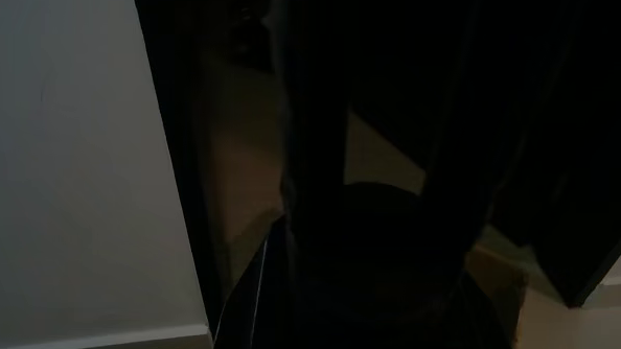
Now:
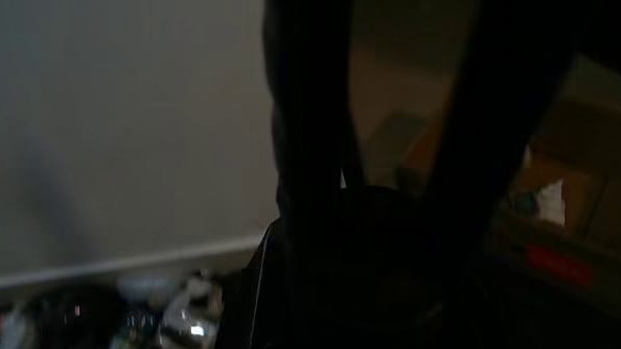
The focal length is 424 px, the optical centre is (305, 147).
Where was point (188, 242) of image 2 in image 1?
[13, 341]
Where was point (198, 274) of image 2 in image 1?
out of view
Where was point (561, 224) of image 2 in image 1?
hidden
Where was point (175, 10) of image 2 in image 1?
[39, 108]
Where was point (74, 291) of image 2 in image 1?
out of view
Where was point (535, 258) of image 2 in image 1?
out of view
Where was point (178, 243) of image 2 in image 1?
out of view
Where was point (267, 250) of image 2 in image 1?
on the gripper
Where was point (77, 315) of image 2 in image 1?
out of view
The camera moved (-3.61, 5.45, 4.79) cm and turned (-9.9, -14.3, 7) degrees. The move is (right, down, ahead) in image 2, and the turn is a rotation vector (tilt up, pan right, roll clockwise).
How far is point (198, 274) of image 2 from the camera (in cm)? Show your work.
Match in image 1: out of view, so can't triangulate
Depth ≈ 86.4 cm
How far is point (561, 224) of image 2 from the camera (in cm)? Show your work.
Match in image 1: hidden, so can't triangulate
Depth ≈ 79.0 cm
